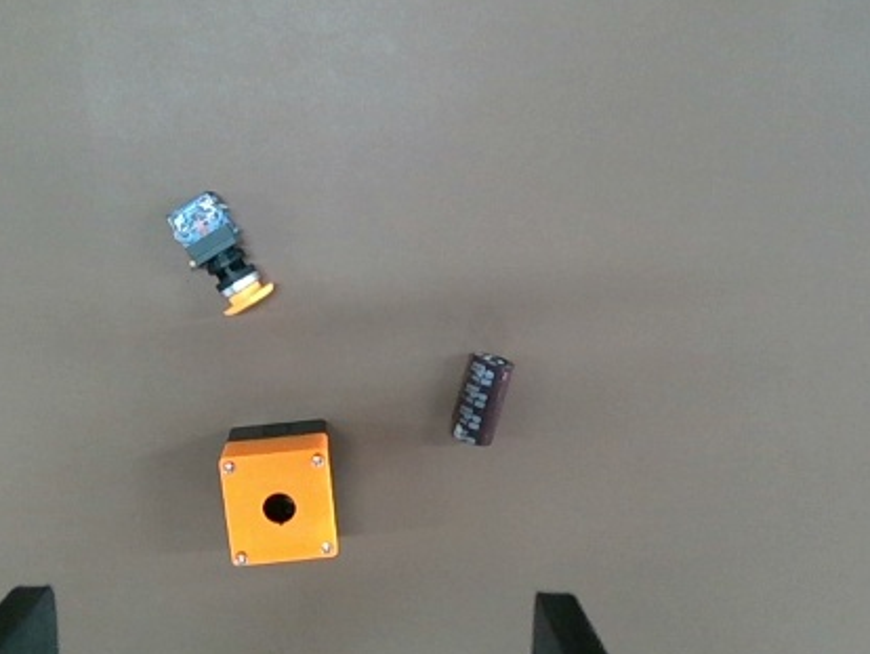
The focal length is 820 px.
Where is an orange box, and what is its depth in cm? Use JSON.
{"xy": [274, 465], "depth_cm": 53.6}
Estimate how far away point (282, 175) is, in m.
0.558
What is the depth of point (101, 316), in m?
0.572
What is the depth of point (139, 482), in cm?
59.8
